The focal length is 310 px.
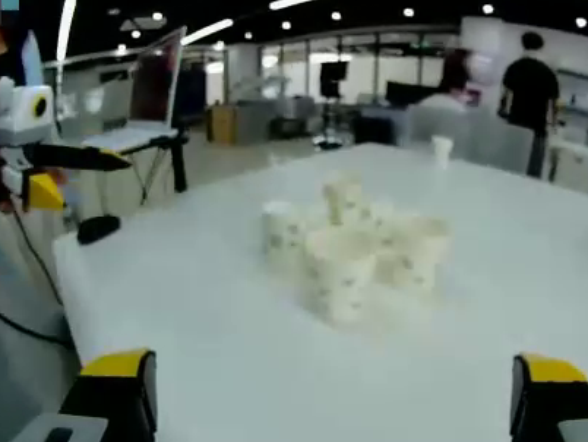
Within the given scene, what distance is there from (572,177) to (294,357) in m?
2.810

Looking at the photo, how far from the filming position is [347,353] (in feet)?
0.897

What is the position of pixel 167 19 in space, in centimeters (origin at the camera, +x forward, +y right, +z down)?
(451.0, -246.1, -366.5)

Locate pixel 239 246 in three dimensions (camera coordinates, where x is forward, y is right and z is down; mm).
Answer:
(479, -86, 40)

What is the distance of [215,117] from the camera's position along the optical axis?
5.375m

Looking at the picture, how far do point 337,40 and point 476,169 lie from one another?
5.293 metres

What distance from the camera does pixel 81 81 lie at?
4382mm

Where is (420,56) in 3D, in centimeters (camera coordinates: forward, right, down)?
(462.1, 217.1, -295.3)

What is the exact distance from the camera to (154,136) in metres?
0.616

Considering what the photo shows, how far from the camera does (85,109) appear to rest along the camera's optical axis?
4.606m

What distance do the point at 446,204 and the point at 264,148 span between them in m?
4.769

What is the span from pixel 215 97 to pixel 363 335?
240.50 inches

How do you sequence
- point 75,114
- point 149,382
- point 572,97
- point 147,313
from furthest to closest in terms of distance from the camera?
1. point 75,114
2. point 572,97
3. point 147,313
4. point 149,382

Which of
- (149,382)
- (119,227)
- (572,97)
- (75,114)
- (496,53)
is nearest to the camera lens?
(149,382)

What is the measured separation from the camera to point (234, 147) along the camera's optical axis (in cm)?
535.9

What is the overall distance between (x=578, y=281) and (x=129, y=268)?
68.9 centimetres

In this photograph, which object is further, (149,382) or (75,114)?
(75,114)

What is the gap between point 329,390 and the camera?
0.772 ft

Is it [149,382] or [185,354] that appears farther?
[185,354]

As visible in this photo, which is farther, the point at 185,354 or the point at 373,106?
the point at 373,106

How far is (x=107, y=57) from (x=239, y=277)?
652.6 cm

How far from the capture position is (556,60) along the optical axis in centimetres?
286.2

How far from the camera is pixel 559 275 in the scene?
34.1 cm
